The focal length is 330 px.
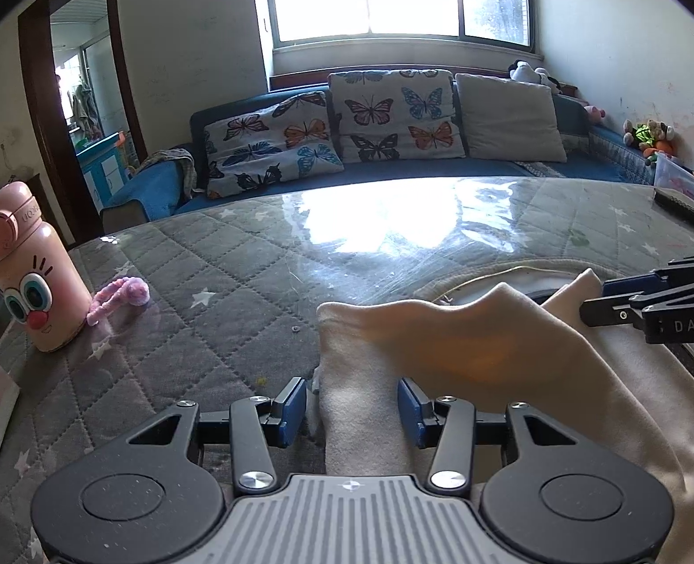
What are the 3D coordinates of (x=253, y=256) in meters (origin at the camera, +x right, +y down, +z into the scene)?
(-0.084, -0.024, 0.287)

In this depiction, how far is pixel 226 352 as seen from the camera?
0.199 meters

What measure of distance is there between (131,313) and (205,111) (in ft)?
5.240

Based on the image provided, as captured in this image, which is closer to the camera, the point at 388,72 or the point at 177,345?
the point at 177,345

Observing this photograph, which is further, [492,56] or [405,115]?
[492,56]

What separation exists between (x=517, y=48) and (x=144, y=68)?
268.2 centimetres

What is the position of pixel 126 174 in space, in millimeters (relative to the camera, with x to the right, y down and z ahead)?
(-2285, -1153, 2726)

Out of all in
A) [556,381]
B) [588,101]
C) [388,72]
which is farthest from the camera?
[588,101]

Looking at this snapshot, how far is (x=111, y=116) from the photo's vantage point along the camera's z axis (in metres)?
2.686

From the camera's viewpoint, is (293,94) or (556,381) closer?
(556,381)

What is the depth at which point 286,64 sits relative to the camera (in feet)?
6.234

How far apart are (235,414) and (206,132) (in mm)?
1675

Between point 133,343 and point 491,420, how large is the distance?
0.243 metres

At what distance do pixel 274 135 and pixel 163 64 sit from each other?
0.855 metres

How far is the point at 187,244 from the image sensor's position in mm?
321

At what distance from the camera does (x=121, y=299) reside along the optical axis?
22.7 cm

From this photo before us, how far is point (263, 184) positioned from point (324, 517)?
1376mm

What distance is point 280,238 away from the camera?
305 mm

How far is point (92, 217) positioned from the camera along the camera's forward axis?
1931 mm

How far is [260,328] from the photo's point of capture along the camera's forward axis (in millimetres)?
214

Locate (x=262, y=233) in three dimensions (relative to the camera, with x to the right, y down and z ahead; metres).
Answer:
(-0.084, -0.049, 0.318)

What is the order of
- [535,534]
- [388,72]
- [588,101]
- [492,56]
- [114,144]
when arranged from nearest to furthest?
[535,534] → [388,72] → [588,101] → [492,56] → [114,144]

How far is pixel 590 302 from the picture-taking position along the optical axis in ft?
0.571
